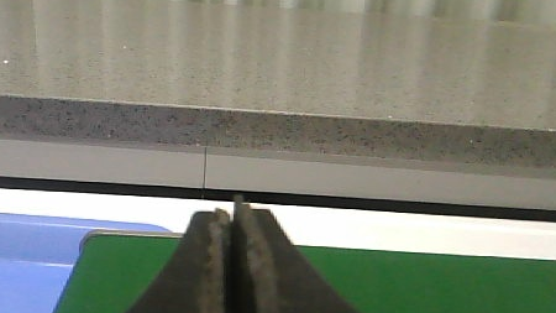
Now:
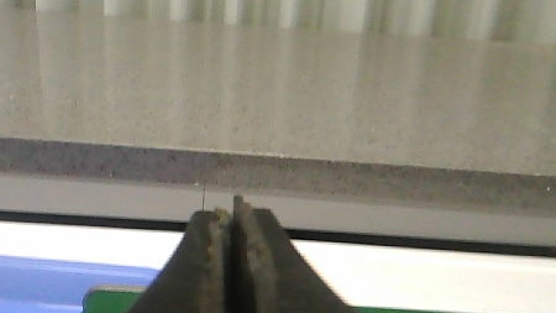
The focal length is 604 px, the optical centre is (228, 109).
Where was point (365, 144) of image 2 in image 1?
[371, 104]
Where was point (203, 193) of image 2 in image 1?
[204, 155]
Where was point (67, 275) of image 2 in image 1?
[63, 229]
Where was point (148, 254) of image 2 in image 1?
[145, 211]
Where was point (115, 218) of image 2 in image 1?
[113, 182]
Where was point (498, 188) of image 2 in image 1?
[510, 147]
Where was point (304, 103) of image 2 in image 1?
[307, 70]
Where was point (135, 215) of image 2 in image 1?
[134, 178]
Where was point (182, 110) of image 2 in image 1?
[182, 75]
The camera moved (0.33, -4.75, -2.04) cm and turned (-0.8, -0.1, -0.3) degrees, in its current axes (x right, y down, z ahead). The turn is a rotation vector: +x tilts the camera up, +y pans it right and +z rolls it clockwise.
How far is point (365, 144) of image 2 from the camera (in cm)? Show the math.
Match in image 1: (371, 104)
Lens distortion: small
With the camera's turn undone = (371, 104) rotated by (0.8, 0.1, 0.3) degrees = (372, 96)
Parallax in y = 96 - 144 = -48 px
Pixels from centre = 96 - 109 = -13 px
Depth = (focal length * move down - pixels from centre * move ahead) / parallax = (604 * (-4.75) - (-13) * (-2.04)) / (-48) = (-2869 - 26.52) / (-48) = -2895.52 / (-48) = 60.3 cm
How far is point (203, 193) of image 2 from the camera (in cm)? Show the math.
Match in image 1: (204, 155)
Lens distortion: small
With the camera's turn undone = (204, 155) rotated by (0.8, 0.1, 0.3) degrees = (205, 146)
Parallax in y = 146 - 193 = -47 px
Pixels from centre = 146 - 109 = 37 px
Depth = (focal length * move down - pixels from centre * move ahead) / parallax = (604 * (-4.75) - 37 * (-2.04)) / (-47) = (-2869 - (-75.48)) / (-47) = -2793.52 / (-47) = 59.4 cm
